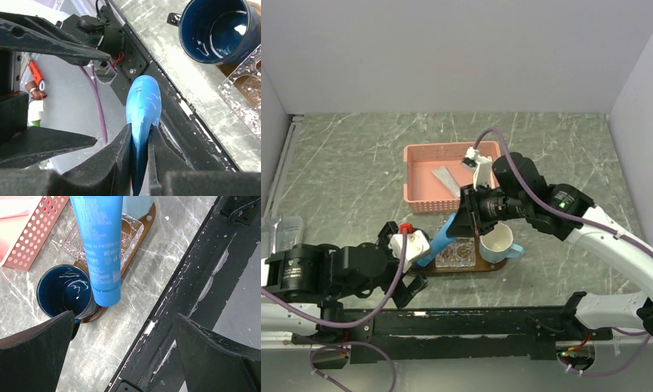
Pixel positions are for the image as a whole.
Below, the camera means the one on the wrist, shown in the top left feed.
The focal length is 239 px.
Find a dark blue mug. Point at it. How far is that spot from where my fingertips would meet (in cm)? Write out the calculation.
Where the fingertips would meet: at (141, 129), depth ≈ 14.9 cm
Dark blue mug: at (221, 23), depth ≈ 35.1 cm
Ahead = object depth - fingertip depth = 35.1 - 14.9 = 20.2 cm
Right of the fingertips ≈ 11.1 cm
Down from the fingertips ≈ -13.0 cm
Distance = √(ahead² + right² + down²) = √(20.2² + 11.1² + (-13.0)²) = 26.5 cm
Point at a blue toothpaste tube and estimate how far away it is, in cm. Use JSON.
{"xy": [143, 106], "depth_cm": 14.2}
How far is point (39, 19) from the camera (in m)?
0.213
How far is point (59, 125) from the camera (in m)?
0.705
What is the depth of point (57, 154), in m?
0.222
